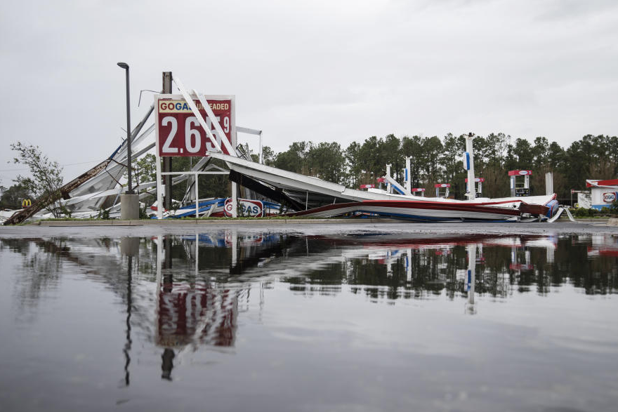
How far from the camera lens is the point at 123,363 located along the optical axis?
8.90ft

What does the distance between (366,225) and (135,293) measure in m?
20.3

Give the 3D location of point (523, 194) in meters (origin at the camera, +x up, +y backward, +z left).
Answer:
(0.96, -41.96, -17.29)

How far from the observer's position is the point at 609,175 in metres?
67.1

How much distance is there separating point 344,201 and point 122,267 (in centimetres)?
2688

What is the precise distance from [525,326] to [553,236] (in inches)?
460

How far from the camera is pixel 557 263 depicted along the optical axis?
752cm

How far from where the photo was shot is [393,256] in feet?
27.7

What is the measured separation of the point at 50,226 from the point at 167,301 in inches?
908

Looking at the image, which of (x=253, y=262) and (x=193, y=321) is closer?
(x=193, y=321)

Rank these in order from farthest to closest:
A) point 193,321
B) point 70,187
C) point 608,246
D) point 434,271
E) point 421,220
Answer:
point 70,187
point 421,220
point 608,246
point 434,271
point 193,321

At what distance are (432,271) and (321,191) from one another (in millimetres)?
25005

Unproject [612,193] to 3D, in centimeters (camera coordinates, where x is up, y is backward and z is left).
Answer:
(118, -4845, -2834)

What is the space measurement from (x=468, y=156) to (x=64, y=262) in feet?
87.8

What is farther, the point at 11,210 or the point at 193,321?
the point at 11,210

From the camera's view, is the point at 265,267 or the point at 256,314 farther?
the point at 265,267

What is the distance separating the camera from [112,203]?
4646 centimetres

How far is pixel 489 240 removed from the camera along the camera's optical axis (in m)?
12.4

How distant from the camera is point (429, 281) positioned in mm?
5705

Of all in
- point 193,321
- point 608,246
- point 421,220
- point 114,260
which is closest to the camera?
point 193,321

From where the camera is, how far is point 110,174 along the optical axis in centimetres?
4077

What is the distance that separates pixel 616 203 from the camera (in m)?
28.7

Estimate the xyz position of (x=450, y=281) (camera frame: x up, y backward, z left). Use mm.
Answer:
(-823, -5666, -1536)
